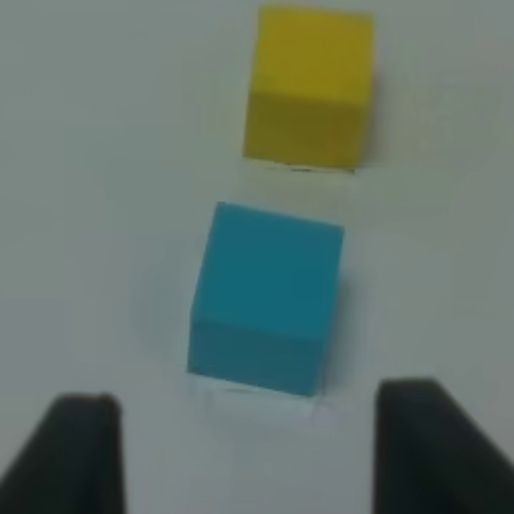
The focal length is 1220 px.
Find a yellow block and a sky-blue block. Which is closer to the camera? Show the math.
Yellow block: at (311, 83), depth ~ 41.3 cm
Sky-blue block: at (265, 293), depth ~ 36.6 cm
Comparison: 36.6 < 41.3
Answer: sky-blue block
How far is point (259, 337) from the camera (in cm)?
36.3
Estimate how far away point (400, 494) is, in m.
0.105
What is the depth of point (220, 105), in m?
0.452
